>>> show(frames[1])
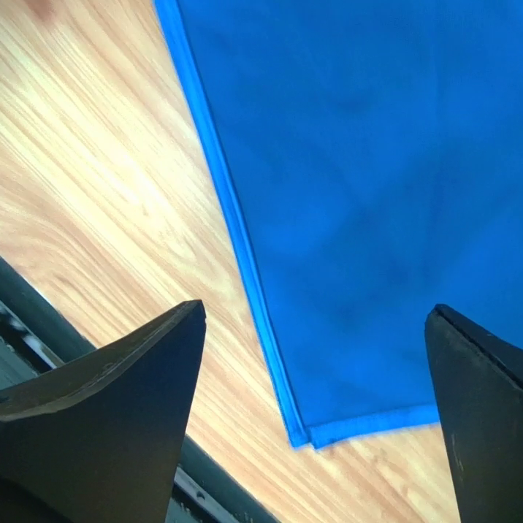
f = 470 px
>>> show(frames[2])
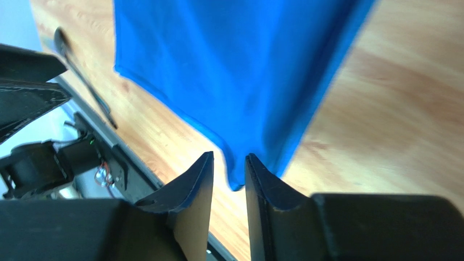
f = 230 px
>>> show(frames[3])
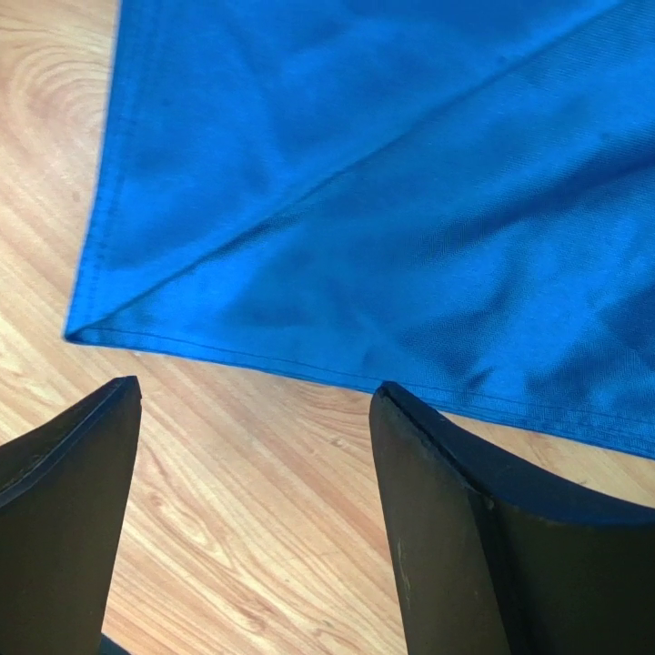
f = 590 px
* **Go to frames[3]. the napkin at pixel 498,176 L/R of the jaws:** right
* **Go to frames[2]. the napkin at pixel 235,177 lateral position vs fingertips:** right 0.3 in
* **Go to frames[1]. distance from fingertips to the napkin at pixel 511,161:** 4.6 in
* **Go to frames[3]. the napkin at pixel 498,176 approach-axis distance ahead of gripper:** 2.6 in
